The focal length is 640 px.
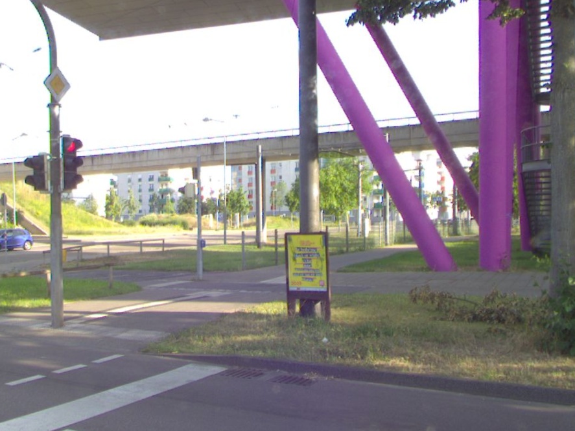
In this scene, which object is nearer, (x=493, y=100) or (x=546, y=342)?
(x=546, y=342)

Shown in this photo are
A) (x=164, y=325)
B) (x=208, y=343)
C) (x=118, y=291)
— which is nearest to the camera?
(x=208, y=343)

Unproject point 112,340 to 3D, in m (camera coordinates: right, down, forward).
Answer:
(-2.52, 1.73, 8.86)

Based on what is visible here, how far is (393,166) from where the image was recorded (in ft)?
64.9

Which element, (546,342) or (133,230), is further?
(133,230)

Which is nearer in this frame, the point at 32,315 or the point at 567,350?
the point at 567,350

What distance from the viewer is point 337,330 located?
892 cm

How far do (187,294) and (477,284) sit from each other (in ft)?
22.8

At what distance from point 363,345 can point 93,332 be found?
410 centimetres

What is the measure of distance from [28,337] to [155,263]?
17533mm

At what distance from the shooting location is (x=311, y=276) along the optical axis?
10.0 metres

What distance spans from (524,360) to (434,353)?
95 centimetres

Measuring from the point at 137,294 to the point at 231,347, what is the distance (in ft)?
21.6

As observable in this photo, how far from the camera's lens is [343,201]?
6100 cm

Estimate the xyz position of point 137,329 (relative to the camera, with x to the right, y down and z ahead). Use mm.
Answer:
(-2328, 1698, 9595)

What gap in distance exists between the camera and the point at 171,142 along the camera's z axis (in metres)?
48.6

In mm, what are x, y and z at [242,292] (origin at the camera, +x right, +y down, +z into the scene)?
(-1062, 1721, 14670)

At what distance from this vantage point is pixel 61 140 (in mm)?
9674

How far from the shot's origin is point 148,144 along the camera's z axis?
4932 centimetres

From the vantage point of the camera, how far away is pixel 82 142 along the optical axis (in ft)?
32.2

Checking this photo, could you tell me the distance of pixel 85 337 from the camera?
9.01m

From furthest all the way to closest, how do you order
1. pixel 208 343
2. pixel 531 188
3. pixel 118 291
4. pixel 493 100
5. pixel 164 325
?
pixel 531 188 > pixel 493 100 > pixel 118 291 > pixel 164 325 > pixel 208 343

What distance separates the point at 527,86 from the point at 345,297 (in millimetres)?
17241
